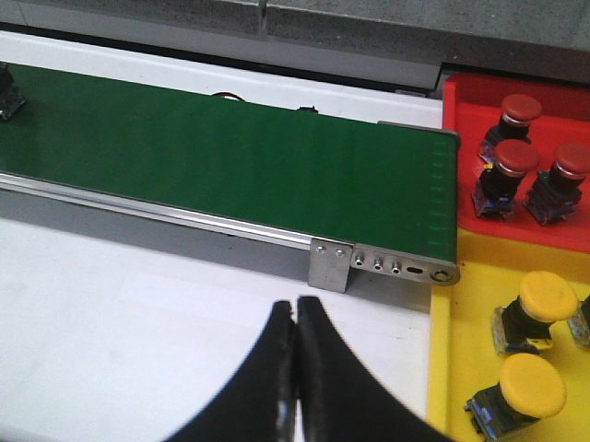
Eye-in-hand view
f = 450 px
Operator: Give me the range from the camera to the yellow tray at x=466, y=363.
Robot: About 35.7cm.
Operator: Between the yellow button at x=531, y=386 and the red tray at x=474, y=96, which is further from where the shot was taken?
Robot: The red tray is further away.
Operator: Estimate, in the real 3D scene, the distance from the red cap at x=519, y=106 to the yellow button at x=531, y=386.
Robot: Around 28.1cm, point to point.
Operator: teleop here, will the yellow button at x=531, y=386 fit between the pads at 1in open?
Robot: nope
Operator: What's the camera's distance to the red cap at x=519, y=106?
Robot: Estimated at 44.5cm.
